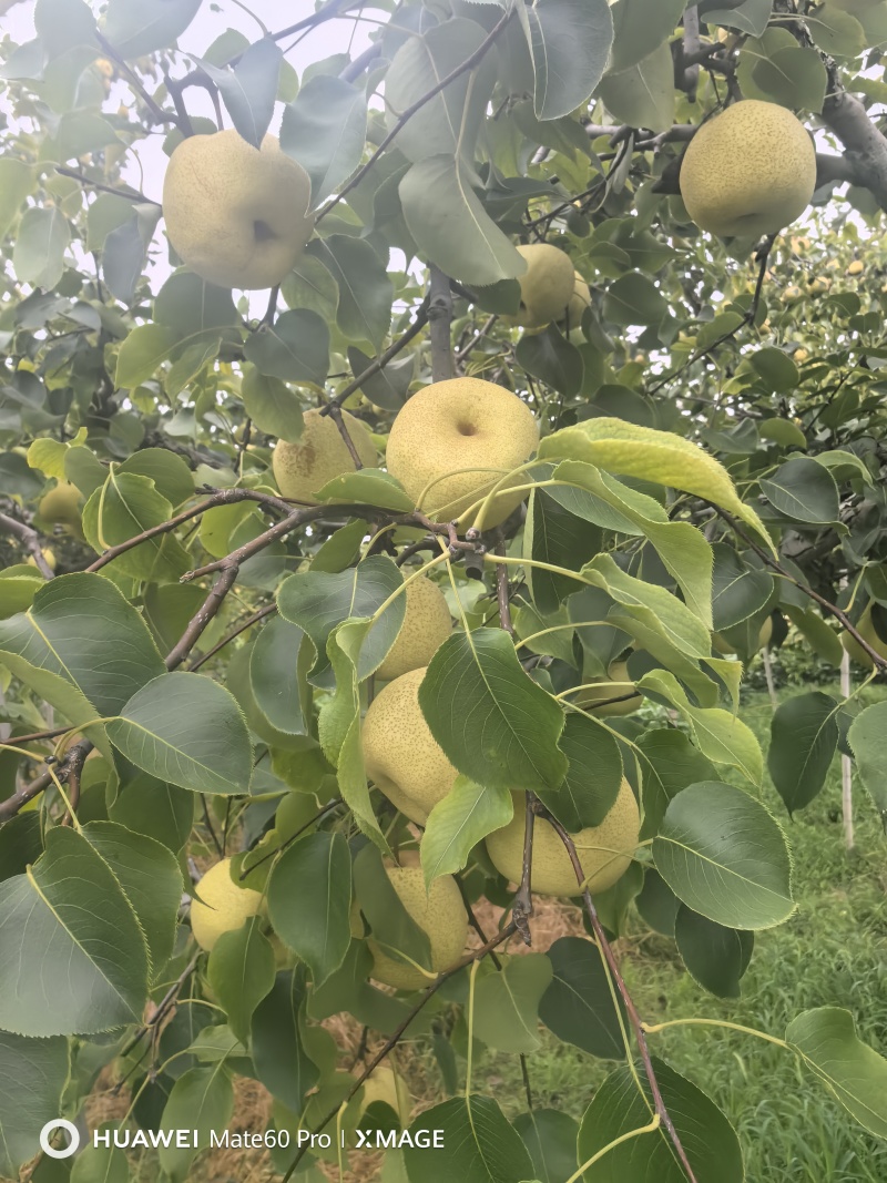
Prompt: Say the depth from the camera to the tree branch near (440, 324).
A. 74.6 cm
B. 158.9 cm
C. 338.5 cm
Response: A. 74.6 cm

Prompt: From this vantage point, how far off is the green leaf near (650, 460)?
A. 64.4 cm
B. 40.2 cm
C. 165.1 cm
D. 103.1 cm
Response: B. 40.2 cm

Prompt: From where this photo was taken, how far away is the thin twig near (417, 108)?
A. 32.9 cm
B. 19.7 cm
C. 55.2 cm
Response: C. 55.2 cm

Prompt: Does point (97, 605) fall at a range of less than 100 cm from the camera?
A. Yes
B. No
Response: A. Yes

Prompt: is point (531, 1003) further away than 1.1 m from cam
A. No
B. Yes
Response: A. No

